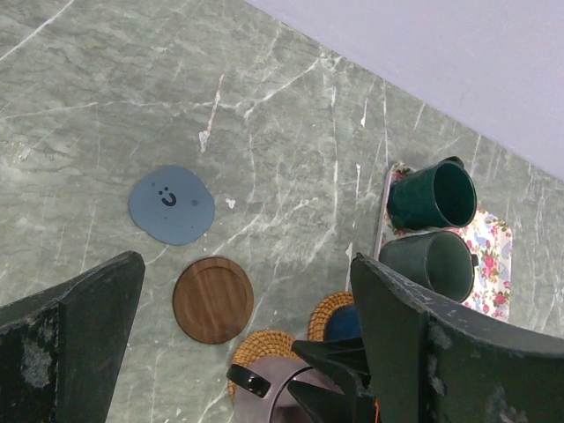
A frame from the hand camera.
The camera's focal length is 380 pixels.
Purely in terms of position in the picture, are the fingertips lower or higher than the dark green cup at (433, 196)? In the picture, the fingertips appear lower than the dark green cup at (433, 196).
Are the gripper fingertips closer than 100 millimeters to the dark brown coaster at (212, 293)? no
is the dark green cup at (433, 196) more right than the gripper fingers yes
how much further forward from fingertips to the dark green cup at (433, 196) 235 millimeters along the approach axis.
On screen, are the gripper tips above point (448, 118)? No.
